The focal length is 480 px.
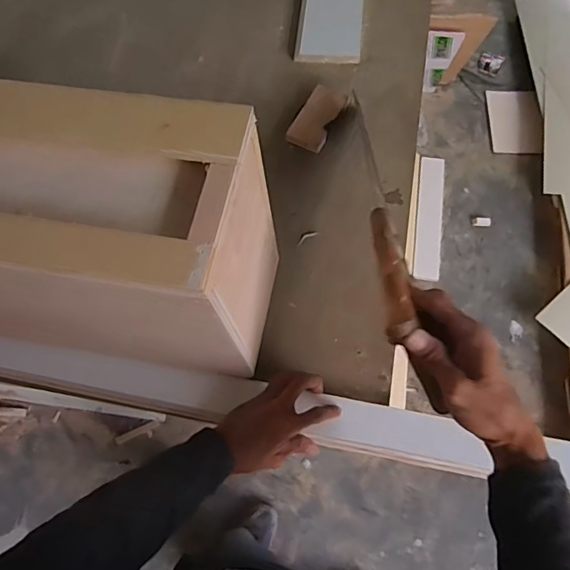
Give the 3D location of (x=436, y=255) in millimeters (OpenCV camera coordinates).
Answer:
(488, -97, 1544)

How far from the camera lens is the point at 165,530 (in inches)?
19.51

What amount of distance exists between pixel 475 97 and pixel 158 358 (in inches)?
60.63

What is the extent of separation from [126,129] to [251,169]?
0.360 ft

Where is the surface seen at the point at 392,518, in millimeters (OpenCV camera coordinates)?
(278, 597, 1263)

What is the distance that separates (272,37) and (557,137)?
1.171 m

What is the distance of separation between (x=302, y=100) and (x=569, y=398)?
1.104 metres

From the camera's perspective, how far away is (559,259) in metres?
1.462

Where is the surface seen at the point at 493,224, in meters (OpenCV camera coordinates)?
(0.684, -0.200, 1.569)

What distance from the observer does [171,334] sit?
796mm

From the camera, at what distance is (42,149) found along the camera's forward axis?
0.407 meters

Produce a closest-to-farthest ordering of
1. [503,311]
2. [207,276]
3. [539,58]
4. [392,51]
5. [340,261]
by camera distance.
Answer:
[207,276] → [340,261] → [392,51] → [503,311] → [539,58]

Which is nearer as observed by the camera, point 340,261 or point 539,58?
point 340,261

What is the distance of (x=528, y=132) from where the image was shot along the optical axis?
1.658 metres

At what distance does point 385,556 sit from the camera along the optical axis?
1255 millimetres

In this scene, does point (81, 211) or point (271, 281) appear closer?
point (81, 211)

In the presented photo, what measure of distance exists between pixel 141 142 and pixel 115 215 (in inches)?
2.62

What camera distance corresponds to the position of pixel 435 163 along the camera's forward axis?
65.22 inches

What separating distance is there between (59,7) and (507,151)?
4.659 feet

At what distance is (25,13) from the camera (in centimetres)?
93.6

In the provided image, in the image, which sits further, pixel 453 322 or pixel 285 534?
pixel 285 534

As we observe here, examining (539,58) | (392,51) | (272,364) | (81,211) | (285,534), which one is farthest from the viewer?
(539,58)

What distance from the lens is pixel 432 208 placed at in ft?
5.262
